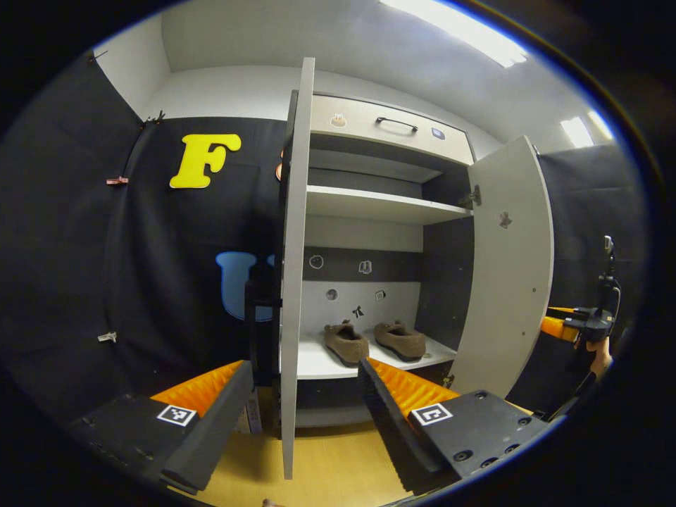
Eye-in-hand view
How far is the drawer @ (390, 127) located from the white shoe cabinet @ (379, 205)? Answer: 0.252 m
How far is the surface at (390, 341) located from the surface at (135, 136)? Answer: 1.463 m
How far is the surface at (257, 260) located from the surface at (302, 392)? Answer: 0.637 m
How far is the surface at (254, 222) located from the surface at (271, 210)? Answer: 0.097 m
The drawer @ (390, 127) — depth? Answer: 0.503 m
